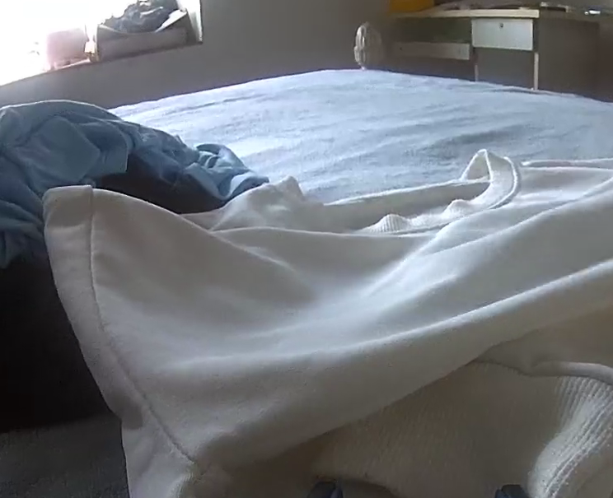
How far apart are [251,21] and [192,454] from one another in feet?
7.113

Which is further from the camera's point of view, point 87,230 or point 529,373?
point 87,230

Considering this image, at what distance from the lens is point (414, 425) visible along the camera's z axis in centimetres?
16.7

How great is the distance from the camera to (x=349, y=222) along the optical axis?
1.259 ft

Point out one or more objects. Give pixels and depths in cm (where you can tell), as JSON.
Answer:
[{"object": "ribbed cuff", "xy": [582, 423], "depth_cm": 15.1}, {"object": "desk", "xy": [499, 35], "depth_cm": 179.2}, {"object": "blue-grey bed", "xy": [383, 127], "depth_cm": 69.4}, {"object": "cream sweatshirt", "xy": [417, 274]}]

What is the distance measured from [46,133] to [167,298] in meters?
0.178

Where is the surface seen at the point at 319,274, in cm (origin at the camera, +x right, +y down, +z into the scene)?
(0.5, 1.1, 26.3)

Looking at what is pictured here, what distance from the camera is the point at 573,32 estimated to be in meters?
1.709

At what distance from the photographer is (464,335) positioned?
0.587 ft

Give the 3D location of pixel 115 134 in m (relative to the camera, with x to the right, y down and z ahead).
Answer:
(-0.120, -0.074, 0.372)

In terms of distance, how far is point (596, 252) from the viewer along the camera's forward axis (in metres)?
0.231

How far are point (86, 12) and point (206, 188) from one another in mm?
2472

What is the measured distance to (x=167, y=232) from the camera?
0.876 feet

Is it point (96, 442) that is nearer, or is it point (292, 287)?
point (96, 442)

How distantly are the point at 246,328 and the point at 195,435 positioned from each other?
0.075 metres

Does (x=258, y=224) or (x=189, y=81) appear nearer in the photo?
(x=258, y=224)

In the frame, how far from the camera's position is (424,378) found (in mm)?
172

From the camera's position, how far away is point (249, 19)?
2123mm
